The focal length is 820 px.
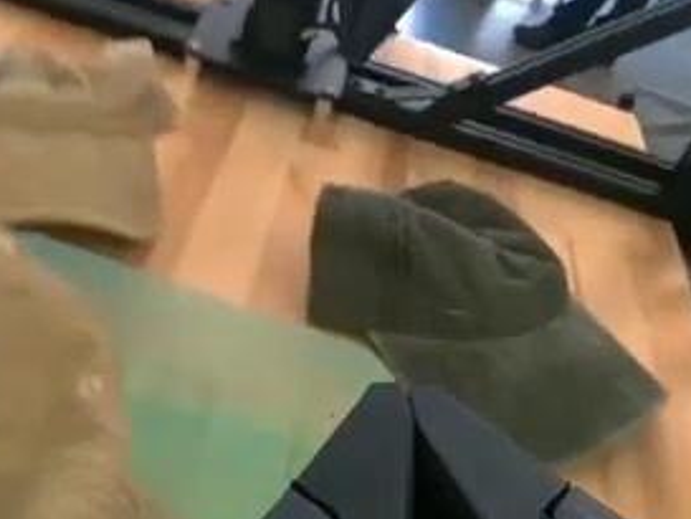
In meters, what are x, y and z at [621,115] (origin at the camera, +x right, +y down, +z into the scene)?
(0.279, -0.146, 0.833)

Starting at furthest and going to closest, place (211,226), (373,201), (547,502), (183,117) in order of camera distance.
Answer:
1. (183,117)
2. (211,226)
3. (373,201)
4. (547,502)

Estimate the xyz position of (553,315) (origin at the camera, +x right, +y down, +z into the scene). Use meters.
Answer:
(0.120, 0.033, 0.476)

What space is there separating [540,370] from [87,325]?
26.8 centimetres

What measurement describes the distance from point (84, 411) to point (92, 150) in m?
0.266

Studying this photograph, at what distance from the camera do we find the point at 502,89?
2.139 ft

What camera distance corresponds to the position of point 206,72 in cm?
65.5

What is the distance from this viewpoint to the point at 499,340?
0.459m

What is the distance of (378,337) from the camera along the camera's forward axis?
466 mm

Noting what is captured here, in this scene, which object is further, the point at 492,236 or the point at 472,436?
the point at 492,236

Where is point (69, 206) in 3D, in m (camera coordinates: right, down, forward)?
(-0.149, -0.028, 0.441)

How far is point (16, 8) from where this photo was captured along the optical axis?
64.3 cm

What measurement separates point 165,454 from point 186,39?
38.3 cm

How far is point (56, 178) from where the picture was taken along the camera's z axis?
448 millimetres

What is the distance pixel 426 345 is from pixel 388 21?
0.176 metres

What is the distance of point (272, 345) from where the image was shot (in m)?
0.378

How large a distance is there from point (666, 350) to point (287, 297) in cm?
26.9

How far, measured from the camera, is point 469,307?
458mm

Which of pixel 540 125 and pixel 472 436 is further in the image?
pixel 540 125

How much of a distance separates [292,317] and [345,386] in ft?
0.331

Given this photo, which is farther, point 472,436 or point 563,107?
point 563,107

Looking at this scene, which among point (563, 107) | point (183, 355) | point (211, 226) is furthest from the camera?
point (563, 107)

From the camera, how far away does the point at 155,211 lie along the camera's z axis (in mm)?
503
